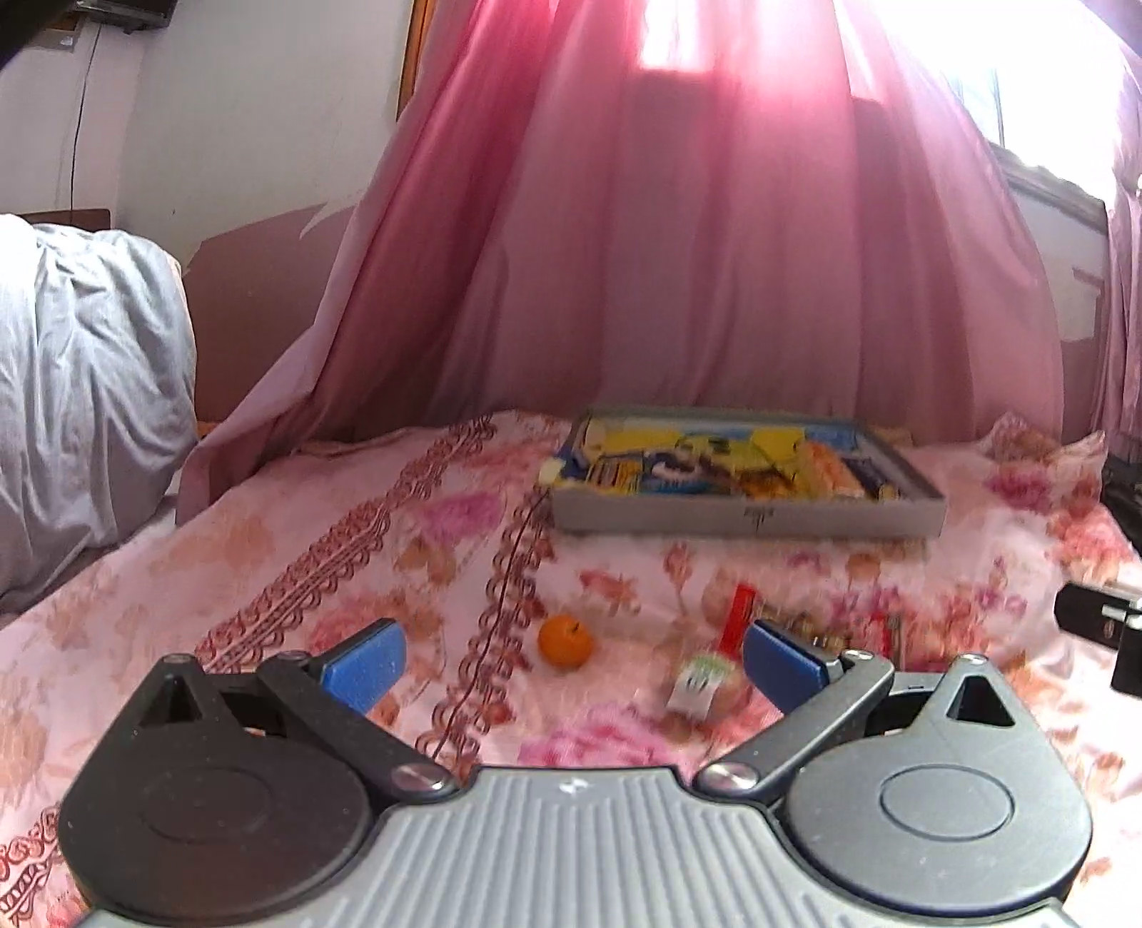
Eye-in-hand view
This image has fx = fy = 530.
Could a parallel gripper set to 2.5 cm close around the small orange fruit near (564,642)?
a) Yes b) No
b)
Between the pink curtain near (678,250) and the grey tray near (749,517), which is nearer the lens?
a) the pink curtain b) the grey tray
b)
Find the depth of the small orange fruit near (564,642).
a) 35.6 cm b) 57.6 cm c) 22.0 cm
a)
